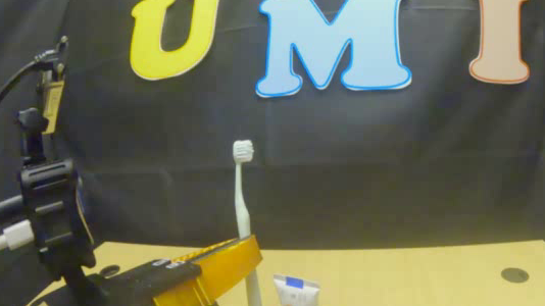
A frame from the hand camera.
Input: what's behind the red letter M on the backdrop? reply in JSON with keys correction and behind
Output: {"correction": "the M is light blue, not red", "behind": "black cloth"}
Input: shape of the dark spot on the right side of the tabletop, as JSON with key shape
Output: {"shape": "oval"}
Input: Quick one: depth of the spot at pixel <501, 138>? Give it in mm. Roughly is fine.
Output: 607
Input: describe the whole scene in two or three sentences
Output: A white toothbrush stands upright next to an orange and black gripper, above a light wood tabletop. A small white tube with a blue mark is near the bottom edge. Behind them is a black cloth with big colored letters on it.
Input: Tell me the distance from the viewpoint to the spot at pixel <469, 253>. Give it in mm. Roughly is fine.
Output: 513
